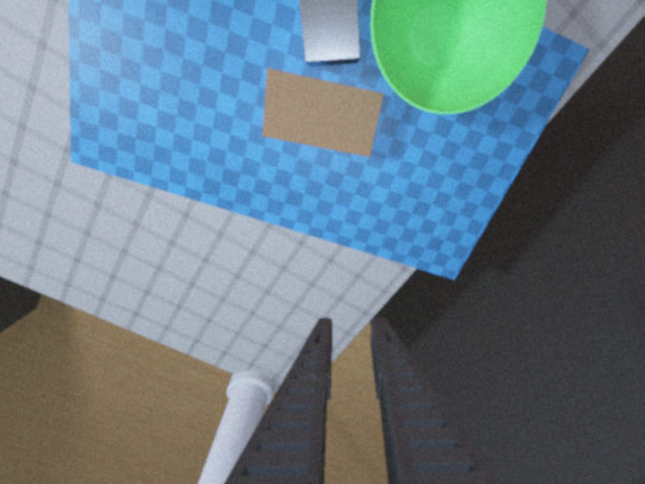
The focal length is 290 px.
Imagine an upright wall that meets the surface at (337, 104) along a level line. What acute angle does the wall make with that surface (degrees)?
90
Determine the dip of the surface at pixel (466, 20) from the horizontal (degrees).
38
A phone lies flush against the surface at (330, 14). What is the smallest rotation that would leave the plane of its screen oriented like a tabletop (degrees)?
0
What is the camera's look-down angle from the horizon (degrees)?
63
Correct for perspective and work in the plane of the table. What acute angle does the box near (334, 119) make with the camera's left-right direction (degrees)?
9
